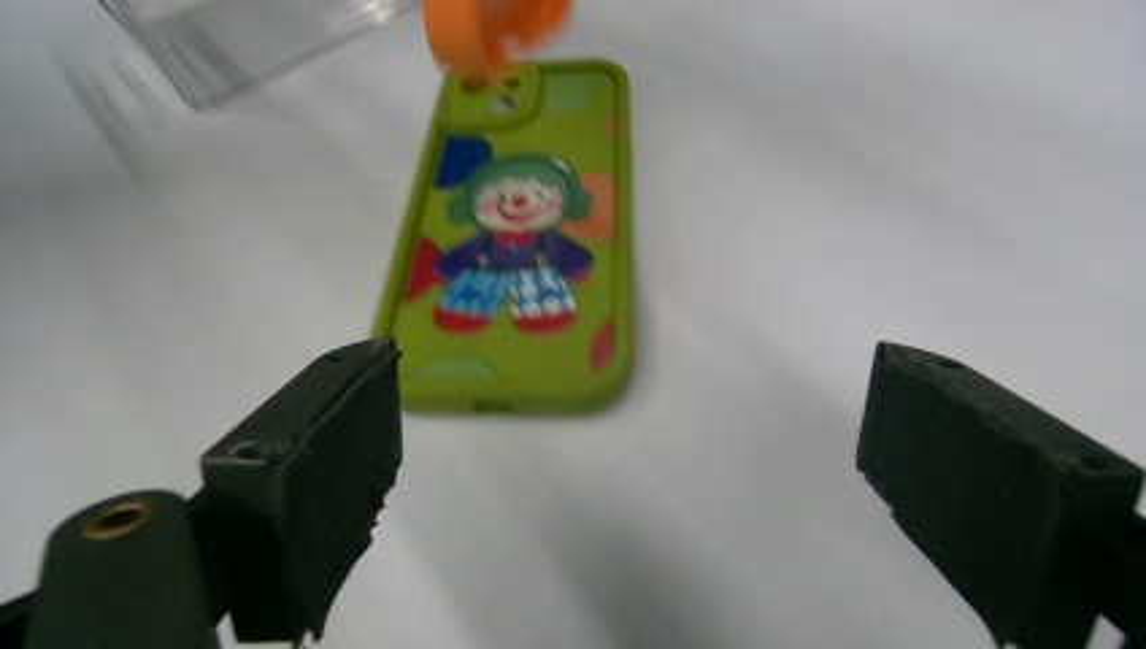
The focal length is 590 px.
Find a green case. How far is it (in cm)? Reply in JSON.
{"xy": [506, 301], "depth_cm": 17.3}
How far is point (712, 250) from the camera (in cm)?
19.2
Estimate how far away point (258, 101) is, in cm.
26.2
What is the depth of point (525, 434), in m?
0.161
